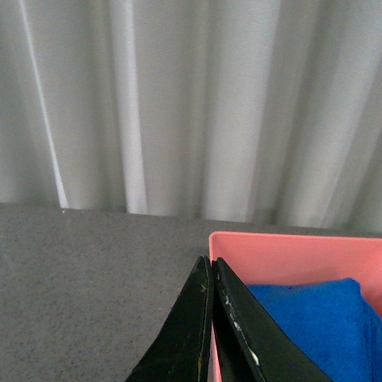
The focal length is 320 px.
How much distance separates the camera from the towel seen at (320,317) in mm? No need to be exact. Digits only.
356
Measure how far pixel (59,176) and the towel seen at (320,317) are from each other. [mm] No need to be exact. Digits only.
483
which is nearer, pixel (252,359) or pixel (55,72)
pixel (252,359)
